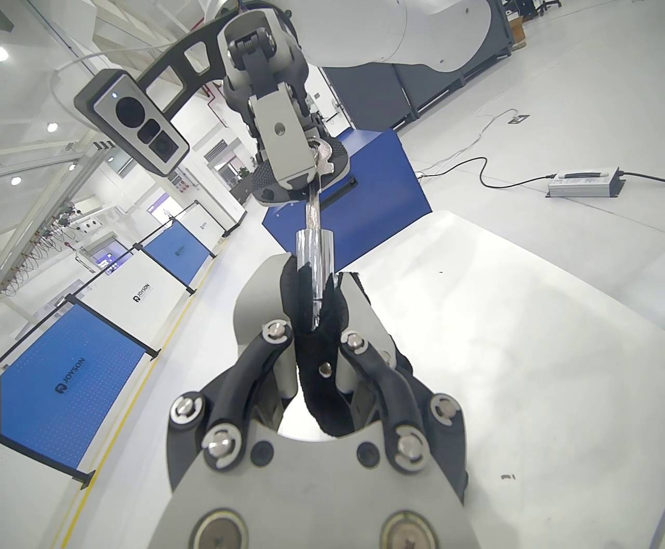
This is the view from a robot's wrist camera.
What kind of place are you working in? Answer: It looks like a bright indoor robotics lab or workshop with a pale floor.
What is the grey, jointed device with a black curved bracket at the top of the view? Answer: Another robot gripper
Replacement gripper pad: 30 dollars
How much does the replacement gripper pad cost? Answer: The replacement gripper pad costs 30 dollars.
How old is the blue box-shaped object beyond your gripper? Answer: I can't tell its age from the photo.
What's the distance to the spot at pixel [314, 210] from the camera position? Give it in feet. Answer: 0.4ft
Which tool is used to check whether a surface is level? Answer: A spirit level
